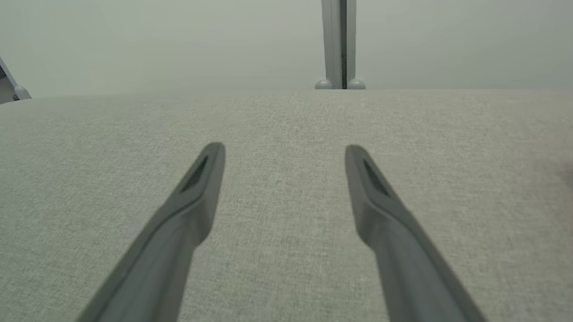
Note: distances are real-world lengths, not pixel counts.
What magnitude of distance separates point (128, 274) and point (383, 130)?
259 mm

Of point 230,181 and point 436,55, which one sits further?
point 436,55

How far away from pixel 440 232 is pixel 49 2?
0.959 meters

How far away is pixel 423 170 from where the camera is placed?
0.236 meters

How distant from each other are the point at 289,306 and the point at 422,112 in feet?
0.776

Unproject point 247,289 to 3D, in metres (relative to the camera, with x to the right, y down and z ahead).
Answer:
(-0.022, 0.072, 0.179)

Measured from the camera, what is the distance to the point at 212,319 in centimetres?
16.9

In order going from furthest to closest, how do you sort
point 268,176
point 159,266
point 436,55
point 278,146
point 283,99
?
point 436,55 → point 283,99 → point 278,146 → point 268,176 → point 159,266

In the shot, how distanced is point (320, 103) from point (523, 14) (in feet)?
1.462

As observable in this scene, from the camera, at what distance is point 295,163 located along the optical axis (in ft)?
0.851

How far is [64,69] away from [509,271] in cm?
106.2

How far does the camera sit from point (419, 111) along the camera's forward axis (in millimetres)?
315

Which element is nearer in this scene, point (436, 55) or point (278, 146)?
point (278, 146)

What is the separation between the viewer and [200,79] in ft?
2.450

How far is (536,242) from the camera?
179 millimetres

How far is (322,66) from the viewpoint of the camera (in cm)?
65.4

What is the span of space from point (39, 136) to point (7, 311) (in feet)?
0.830

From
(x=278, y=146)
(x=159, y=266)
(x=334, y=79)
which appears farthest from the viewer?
(x=334, y=79)

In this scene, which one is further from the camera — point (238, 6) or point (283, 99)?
point (238, 6)

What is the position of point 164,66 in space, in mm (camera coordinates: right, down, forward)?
(-305, -238, 748)

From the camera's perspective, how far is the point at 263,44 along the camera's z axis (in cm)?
65.2

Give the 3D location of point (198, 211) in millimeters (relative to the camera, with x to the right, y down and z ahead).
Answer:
(-23, 13, 81)

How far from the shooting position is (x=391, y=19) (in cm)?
56.2
